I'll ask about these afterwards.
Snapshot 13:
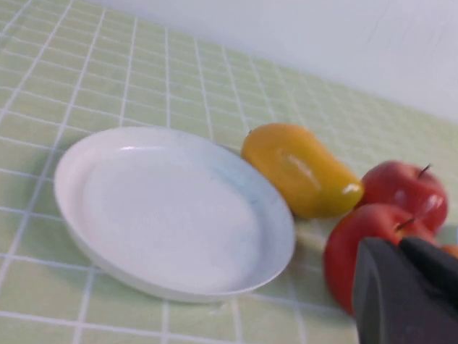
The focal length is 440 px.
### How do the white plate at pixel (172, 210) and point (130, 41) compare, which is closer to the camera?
white plate at pixel (172, 210)

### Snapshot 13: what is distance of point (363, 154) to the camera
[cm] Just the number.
56.1

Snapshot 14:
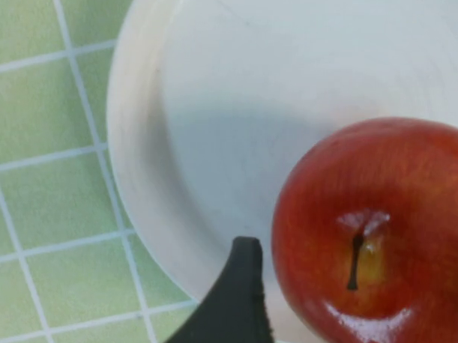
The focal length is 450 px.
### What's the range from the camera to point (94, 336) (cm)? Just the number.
21.1

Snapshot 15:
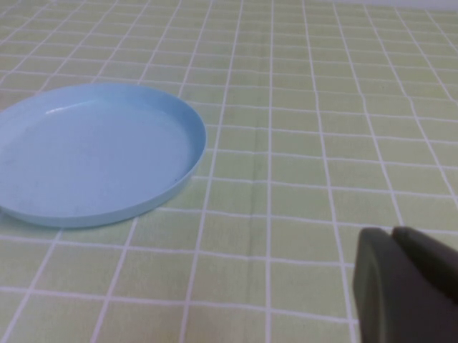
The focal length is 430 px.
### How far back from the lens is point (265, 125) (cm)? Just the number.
42.5

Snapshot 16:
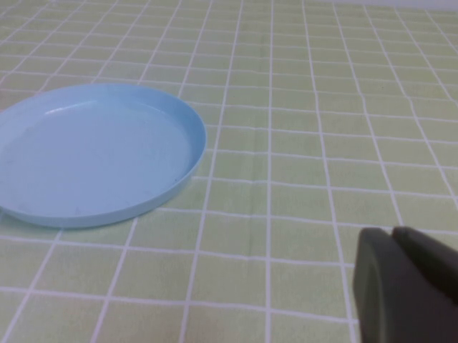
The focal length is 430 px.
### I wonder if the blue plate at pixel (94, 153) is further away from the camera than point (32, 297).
Yep.

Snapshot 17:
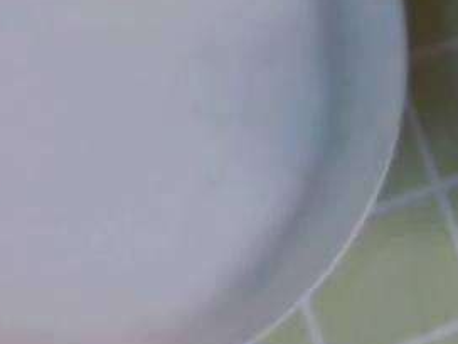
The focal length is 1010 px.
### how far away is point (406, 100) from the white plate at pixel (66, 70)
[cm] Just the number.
9.6

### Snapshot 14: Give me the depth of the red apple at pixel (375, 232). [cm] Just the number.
12.5

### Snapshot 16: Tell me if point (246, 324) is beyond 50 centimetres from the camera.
Nope.

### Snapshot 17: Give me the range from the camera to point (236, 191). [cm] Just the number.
28.3

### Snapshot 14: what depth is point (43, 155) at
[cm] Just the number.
19.5

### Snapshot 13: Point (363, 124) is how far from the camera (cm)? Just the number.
65.1

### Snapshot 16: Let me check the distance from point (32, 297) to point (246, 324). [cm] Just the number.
13.1

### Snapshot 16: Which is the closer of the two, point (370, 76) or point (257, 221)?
point (257, 221)

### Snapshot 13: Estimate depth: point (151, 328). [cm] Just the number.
24.9

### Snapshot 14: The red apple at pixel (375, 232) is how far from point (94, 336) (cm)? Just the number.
14.7

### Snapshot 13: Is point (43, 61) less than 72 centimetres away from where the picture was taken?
Yep.

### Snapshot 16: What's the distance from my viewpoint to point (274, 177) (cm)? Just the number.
36.4

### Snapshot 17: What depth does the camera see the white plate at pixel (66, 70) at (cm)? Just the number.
28.8

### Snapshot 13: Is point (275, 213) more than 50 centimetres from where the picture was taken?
Nope.

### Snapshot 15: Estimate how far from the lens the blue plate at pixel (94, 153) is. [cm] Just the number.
37.6

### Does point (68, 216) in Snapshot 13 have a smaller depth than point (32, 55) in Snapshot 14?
Nope.

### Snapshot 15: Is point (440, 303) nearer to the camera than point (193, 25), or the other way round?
point (440, 303)

